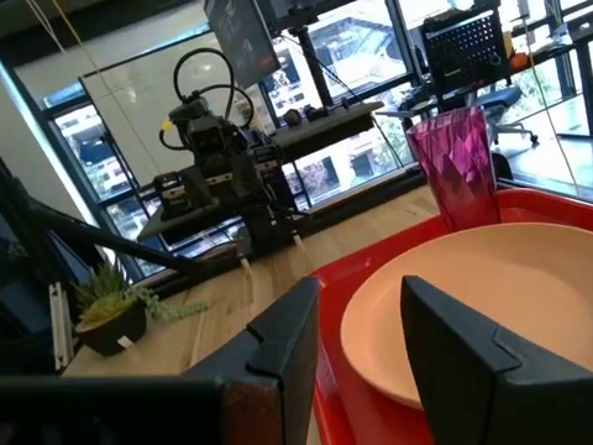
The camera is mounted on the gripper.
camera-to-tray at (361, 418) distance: 322 mm.
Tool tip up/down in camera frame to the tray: Down.
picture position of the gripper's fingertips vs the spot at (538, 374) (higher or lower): Higher.
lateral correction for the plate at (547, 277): Right.
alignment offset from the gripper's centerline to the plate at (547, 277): 202 mm right, 128 mm down.
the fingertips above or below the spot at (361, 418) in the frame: Above.
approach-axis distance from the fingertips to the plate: 244 mm.
